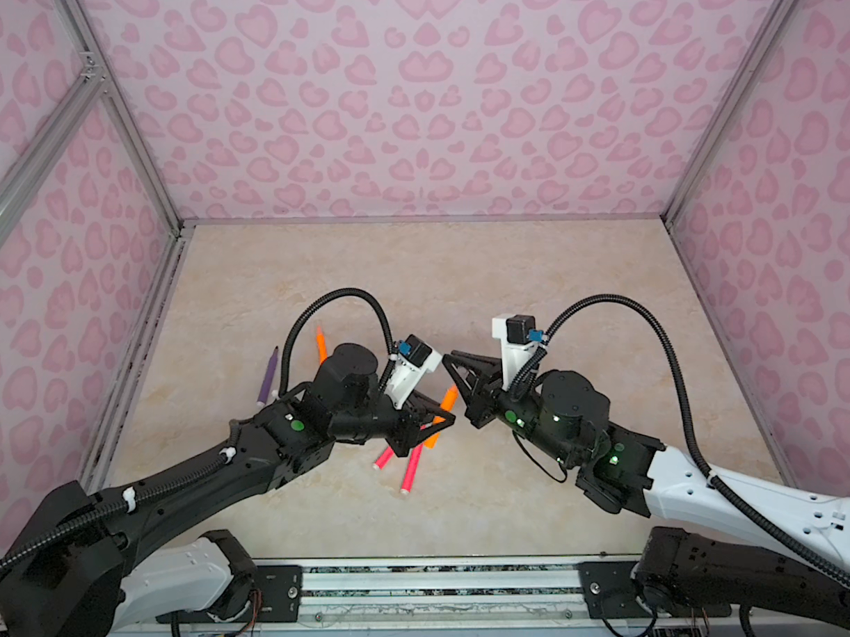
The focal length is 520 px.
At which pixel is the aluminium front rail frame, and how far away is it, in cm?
(454, 607), 73.9 cm
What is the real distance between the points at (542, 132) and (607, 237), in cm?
30.4
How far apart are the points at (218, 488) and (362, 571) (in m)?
0.384
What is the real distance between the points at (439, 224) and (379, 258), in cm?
17.6
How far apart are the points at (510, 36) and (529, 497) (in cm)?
79.4
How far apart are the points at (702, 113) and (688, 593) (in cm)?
86.2
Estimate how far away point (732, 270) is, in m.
1.064
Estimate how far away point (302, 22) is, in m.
0.922
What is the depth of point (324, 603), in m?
0.743
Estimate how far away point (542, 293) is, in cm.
109.9
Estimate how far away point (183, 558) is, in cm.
58.4
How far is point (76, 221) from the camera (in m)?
0.920
